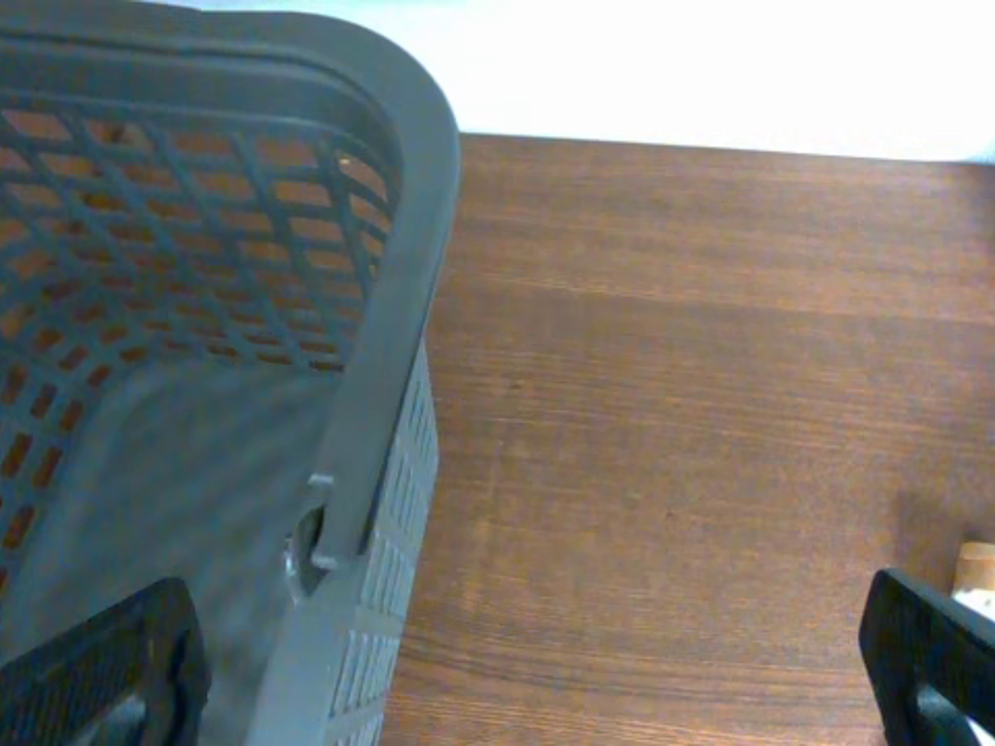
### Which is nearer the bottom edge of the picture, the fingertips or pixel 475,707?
Pixel 475,707.

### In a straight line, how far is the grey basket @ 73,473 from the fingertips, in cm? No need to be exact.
45 centimetres.

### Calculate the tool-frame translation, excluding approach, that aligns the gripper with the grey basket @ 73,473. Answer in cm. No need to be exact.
Left by 30 centimetres / down by 17 centimetres.

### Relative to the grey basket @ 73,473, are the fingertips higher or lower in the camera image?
Lower.

